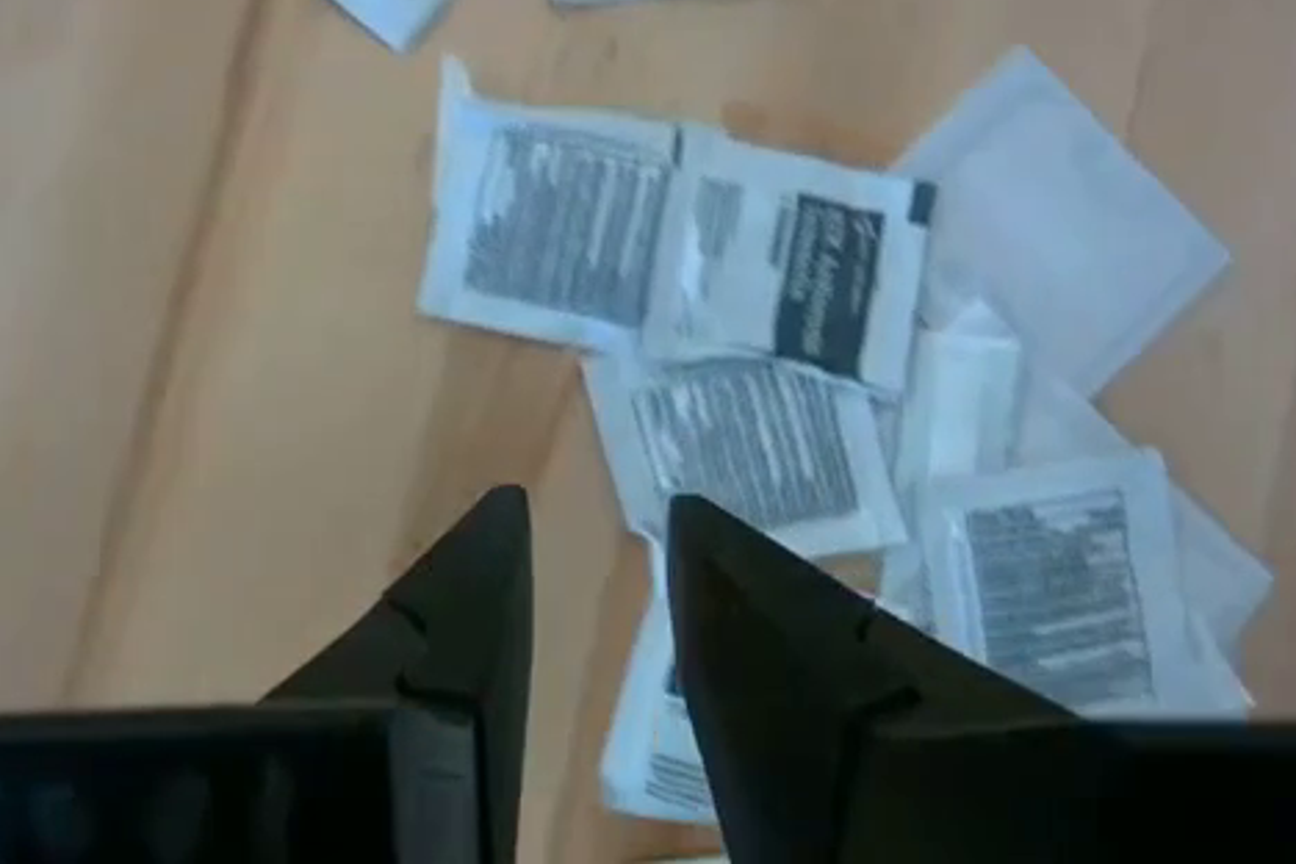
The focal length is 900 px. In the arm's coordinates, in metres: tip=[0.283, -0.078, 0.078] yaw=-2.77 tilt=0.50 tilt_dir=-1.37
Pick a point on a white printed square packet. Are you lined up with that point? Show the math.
White printed square packet: at (1064, 228)
Where the gripper would land: (545, 520)
Error right in the picture ≈ 0.111 m
Error up in the picture ≈ 0.062 m
Picture right, in the arm's axes = (cos(yaw), sin(yaw)) = (cos(-2.77), sin(-2.77)) = (-0.932, -0.363)
Picture up, in the arm's axes = (-sin(yaw), cos(yaw)) = (0.363, -0.932)
Move = error right * picture right + error up * picture up = 0.111 * (-0.932, -0.363) + 0.062 * (0.363, -0.932) = (-0.081, -0.098) m
Goal = tip + move = (0.283, -0.078) + (-0.081, -0.098) = (0.202, -0.176) m
Distance to move = sqrt((-0.081)^2 + (-0.098)^2) = 0.127 m
Lined up (within 0.02 m)? 0.127 >= 0.02, so no
